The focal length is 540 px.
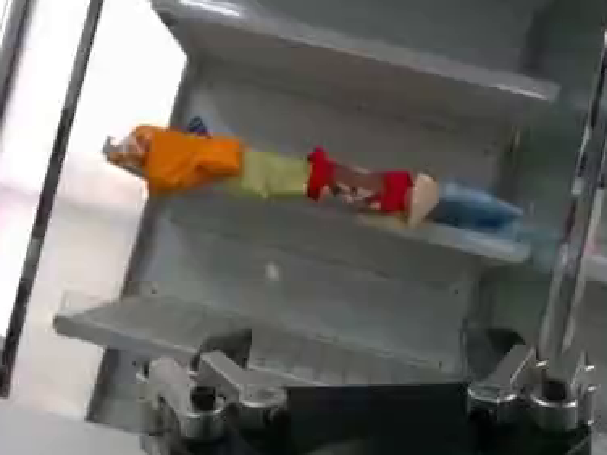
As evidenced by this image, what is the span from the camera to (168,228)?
1.482 m

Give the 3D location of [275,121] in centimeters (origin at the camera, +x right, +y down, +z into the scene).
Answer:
(-7.5, -29.1, 148.3)

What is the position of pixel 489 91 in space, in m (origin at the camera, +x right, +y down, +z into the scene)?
(0.393, -0.287, 1.093)

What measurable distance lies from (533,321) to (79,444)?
2.566 feet

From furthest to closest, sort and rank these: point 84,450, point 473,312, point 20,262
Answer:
point 20,262 → point 473,312 → point 84,450

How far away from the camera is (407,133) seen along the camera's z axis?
4.705 ft

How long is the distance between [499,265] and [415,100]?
0.459m

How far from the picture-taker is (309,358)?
3.943 ft

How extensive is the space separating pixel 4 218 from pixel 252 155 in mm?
1127

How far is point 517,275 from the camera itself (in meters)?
1.149

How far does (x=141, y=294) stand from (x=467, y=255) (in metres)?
0.867

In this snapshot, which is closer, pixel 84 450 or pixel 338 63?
pixel 84 450

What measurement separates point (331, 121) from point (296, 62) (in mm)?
243

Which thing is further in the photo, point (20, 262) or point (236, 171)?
point (20, 262)

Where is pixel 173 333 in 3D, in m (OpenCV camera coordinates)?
(-0.276, 0.226, 1.174)

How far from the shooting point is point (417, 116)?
1.413 meters

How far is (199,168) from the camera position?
3.521ft

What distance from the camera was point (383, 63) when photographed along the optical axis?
43.26 inches

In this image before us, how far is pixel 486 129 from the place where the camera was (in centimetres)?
137.6

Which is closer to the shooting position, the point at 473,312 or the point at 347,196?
the point at 347,196

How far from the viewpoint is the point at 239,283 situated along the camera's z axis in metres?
1.449

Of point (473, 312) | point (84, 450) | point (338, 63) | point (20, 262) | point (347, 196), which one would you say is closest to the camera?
point (84, 450)

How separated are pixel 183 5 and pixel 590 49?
0.831 meters
